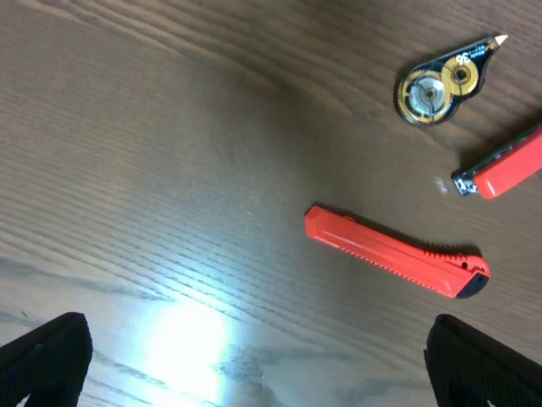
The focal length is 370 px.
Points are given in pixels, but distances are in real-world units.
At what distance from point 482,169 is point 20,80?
35.2 centimetres

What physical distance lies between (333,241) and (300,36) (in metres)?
0.16

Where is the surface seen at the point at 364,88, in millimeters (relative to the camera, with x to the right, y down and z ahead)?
(72, -89, 289)

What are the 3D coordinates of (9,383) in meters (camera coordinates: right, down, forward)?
(-0.048, 0.033, 0.065)

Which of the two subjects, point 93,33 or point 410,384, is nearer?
point 93,33

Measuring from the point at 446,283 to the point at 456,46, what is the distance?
18.4 centimetres

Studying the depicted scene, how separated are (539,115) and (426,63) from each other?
10.6 centimetres

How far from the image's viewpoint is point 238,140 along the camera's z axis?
0.28 metres

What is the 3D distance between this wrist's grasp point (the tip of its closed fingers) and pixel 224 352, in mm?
216

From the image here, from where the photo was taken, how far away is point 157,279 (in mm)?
284

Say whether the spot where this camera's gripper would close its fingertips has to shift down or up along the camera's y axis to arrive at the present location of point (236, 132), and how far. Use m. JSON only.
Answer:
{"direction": "up", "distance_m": 0.088}

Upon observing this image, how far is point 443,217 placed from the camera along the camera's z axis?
29.8cm

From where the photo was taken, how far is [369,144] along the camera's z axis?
0.29 meters

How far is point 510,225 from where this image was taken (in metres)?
0.30

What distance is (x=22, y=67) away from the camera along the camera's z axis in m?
0.27

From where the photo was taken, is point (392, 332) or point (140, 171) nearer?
point (140, 171)

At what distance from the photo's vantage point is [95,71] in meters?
0.27

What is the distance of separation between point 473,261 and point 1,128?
37.7 centimetres

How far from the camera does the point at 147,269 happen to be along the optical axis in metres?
0.28

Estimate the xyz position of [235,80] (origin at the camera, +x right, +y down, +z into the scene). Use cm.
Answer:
(-2.8, -9.4, 28.1)

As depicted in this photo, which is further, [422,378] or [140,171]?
[422,378]

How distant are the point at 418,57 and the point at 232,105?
5.93 inches

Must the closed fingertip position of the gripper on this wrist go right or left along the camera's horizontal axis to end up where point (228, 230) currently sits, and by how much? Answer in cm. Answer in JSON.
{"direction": "left", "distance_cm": 2.8}

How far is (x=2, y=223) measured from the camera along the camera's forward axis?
273 millimetres

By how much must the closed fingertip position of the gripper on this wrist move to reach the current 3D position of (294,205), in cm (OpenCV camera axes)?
(2.3, -3.3, 19.4)
